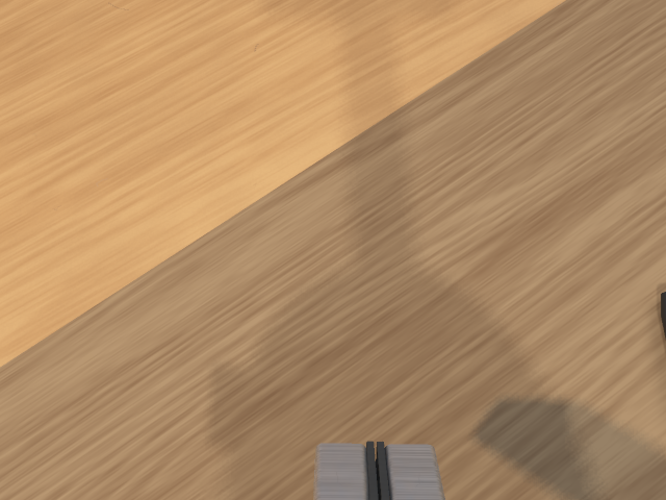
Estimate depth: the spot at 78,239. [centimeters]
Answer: About 25.2cm
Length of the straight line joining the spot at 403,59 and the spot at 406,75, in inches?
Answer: About 0.3in
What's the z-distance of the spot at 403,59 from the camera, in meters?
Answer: About 0.269m
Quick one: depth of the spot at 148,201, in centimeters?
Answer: About 25.5cm
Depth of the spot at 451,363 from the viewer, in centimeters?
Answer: About 20.9cm
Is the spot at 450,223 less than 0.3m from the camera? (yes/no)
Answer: Yes
